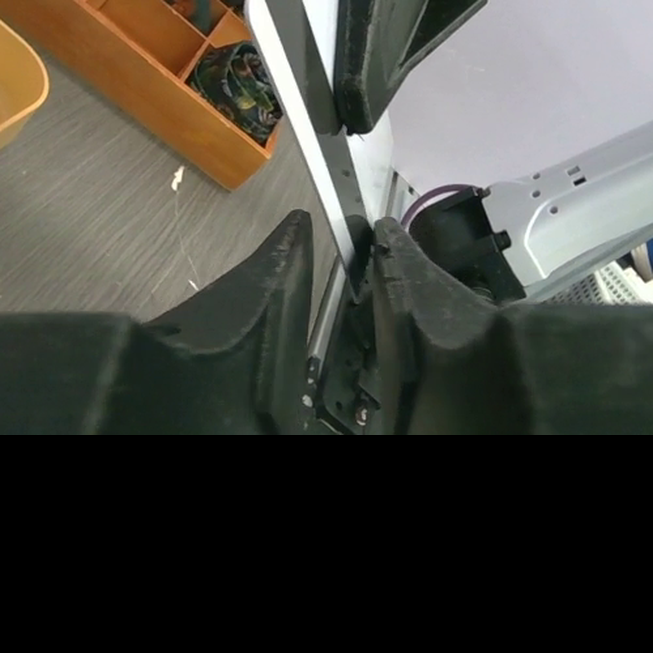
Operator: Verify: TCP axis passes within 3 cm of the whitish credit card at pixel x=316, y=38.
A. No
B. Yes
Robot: A. No
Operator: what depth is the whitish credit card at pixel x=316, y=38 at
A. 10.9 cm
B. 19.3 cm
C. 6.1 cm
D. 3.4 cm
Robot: A. 10.9 cm
